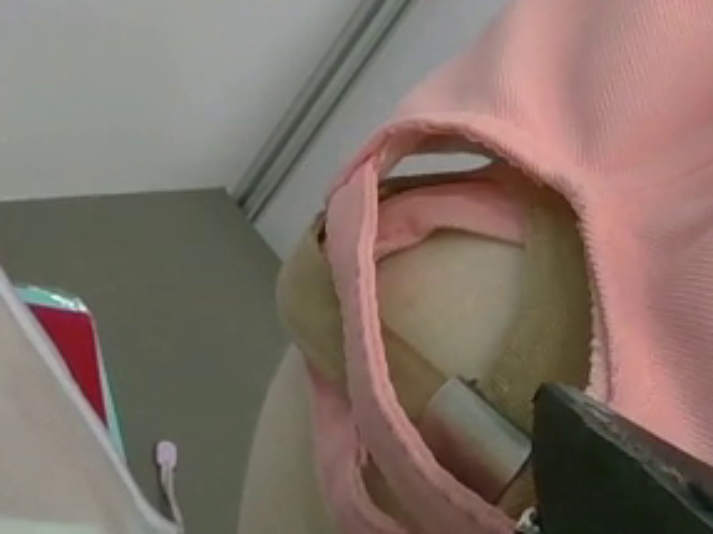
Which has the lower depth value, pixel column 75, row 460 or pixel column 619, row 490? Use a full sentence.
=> Comparing pixel column 75, row 460 and pixel column 619, row 490, the smaller distance from the camera belongs to pixel column 619, row 490.
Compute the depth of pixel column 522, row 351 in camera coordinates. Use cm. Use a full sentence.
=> In this image, the depth of pixel column 522, row 351 is roughly 18.5cm.
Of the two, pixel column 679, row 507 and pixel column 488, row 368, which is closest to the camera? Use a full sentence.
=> Looking at pixel column 679, row 507 and pixel column 488, row 368, what sits nearer the lens is pixel column 679, row 507.
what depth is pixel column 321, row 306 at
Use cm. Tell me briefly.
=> The scene depth at pixel column 321, row 306 is 19.8cm.
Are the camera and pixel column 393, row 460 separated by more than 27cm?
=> No.
